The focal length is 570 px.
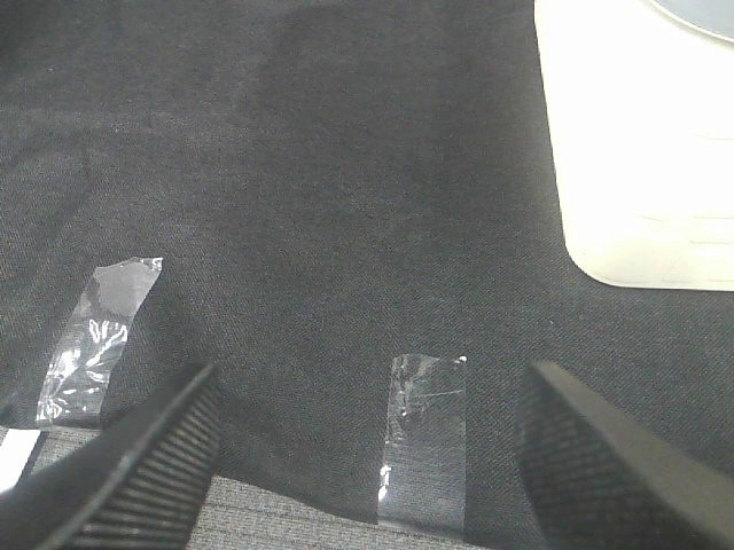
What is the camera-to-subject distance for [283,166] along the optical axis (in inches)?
17.92

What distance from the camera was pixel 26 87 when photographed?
0.517 m

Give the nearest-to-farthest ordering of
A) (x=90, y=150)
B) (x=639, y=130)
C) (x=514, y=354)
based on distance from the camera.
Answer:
(x=639, y=130) < (x=514, y=354) < (x=90, y=150)

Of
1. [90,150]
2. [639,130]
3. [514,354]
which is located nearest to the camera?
[639,130]

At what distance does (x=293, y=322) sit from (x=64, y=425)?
0.146m

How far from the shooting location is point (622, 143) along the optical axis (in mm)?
286

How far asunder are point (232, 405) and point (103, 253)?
0.154m

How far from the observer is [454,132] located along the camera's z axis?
0.468 metres

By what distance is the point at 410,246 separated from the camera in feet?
1.339

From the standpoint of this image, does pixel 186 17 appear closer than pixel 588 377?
No

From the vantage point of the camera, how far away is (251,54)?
1.747 ft

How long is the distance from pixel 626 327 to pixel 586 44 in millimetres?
174

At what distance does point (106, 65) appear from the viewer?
0.530 metres

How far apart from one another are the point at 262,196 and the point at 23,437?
218 mm

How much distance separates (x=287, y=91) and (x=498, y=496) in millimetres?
363

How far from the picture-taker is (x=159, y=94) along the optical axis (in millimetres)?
506

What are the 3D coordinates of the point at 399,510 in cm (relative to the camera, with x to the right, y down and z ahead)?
(1.8, 13.9, 31.4)

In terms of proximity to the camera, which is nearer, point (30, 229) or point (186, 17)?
point (30, 229)

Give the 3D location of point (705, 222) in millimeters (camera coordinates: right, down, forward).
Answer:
(179, -17, 306)

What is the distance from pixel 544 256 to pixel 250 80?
0.298 meters

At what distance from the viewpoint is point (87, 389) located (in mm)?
355

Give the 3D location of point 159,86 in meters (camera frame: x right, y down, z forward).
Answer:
(-0.184, -0.150, 0.512)
